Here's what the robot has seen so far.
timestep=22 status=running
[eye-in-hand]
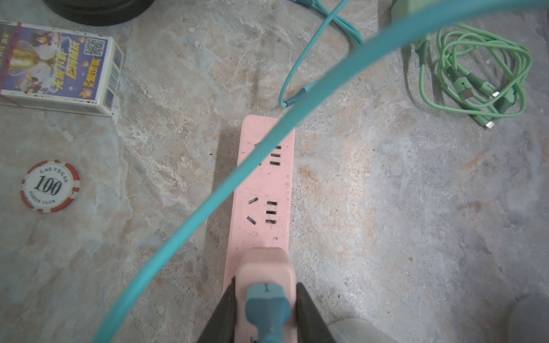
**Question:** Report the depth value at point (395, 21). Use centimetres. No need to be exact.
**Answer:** 22 cm

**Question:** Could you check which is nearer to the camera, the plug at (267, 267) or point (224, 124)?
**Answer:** The plug at (267, 267)

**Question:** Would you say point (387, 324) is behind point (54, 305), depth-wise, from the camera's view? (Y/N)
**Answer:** Y

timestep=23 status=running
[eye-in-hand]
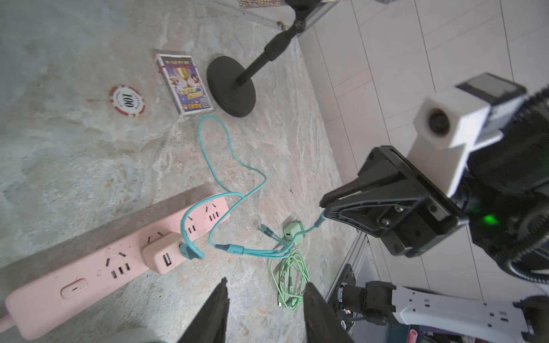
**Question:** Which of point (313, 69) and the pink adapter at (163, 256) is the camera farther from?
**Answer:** Point (313, 69)

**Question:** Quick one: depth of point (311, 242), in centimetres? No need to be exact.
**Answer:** 51 cm

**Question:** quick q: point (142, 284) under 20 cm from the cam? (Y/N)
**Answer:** N

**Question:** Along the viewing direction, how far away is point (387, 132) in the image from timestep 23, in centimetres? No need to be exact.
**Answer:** 61 cm

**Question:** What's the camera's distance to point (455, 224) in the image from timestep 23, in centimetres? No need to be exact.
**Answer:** 16 cm

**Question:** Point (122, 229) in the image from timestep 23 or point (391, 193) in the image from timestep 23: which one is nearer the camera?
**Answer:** Point (391, 193) in the image from timestep 23

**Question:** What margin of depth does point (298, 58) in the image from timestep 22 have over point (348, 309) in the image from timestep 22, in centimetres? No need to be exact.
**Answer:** 4 cm

